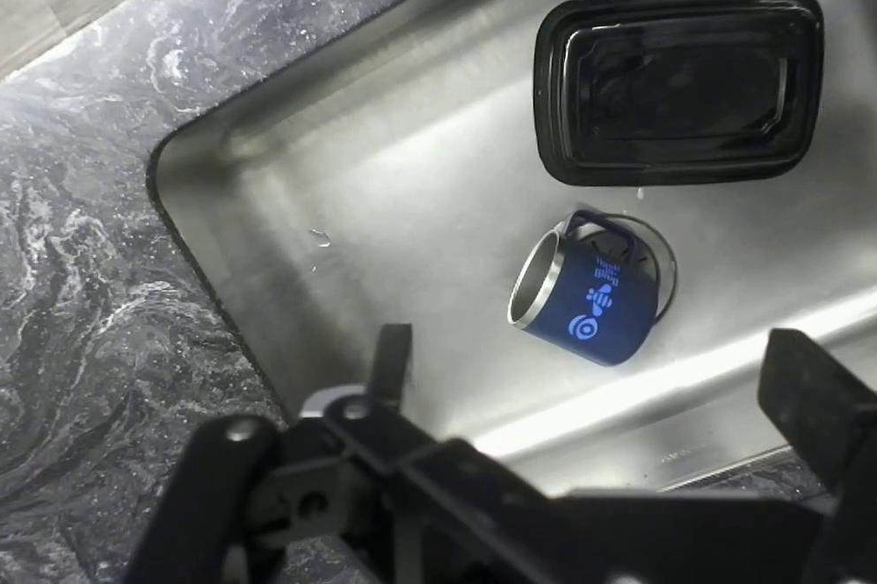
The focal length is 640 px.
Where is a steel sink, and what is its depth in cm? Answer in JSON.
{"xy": [402, 189], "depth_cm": 57.3}
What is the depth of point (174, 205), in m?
0.470
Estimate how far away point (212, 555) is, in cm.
8.1
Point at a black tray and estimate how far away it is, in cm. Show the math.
Pixel: (683, 93)
Endpoints: (534, 94), (821, 78)
Size in pixels = sqrt((821 - 534)**2 + (94 - 78)**2) = 287 px
Real size ~ 21.4 cm
Distance from the camera = focal length * real size / size in pixels = 640 * 21.4 / 287 = 47.7 cm
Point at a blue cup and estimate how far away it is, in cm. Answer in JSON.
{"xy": [591, 303], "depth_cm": 51.0}
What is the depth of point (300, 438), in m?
0.114
